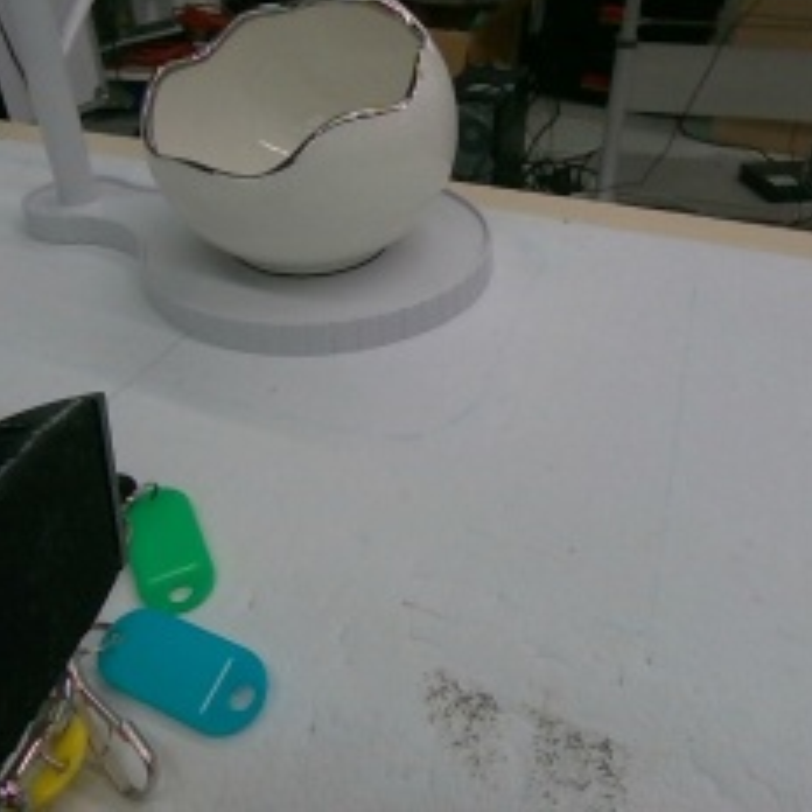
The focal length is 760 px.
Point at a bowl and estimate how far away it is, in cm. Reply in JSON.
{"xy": [257, 103], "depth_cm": 36.6}
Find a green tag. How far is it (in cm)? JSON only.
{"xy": [169, 551], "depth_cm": 21.9}
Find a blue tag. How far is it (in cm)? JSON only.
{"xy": [190, 673], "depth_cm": 18.7}
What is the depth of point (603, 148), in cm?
176.0
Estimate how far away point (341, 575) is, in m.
0.220
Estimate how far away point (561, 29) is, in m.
2.483
